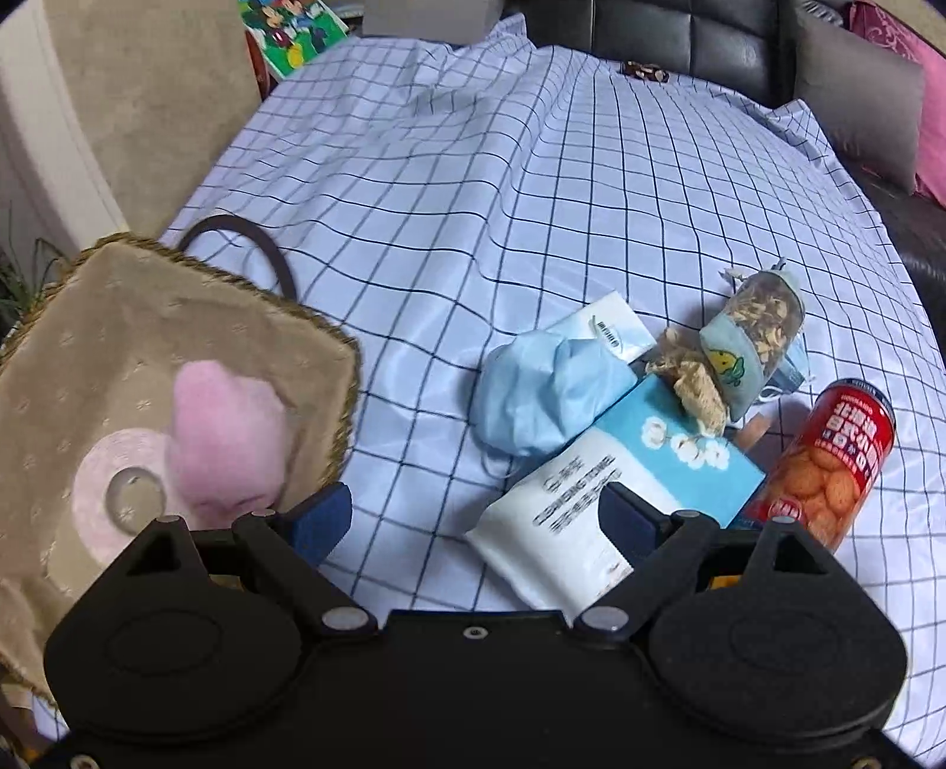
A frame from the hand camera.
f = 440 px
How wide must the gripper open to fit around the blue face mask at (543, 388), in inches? Roughly 3.6 inches.
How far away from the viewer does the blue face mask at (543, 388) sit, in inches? Roughly 9.7 inches.
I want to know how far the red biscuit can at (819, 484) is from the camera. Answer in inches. Roughly 7.6 inches.
